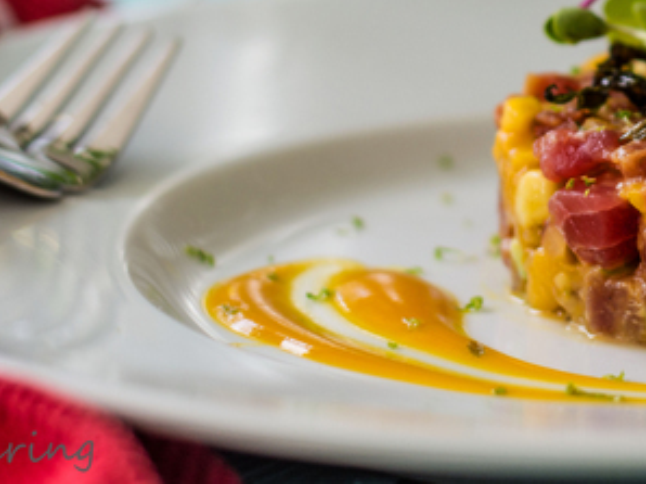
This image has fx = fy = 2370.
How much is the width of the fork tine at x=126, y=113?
0.4 cm
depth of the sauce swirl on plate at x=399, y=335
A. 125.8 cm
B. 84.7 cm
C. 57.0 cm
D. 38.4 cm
D. 38.4 cm
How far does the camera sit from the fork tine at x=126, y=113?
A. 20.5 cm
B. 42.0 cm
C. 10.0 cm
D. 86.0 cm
B. 42.0 cm
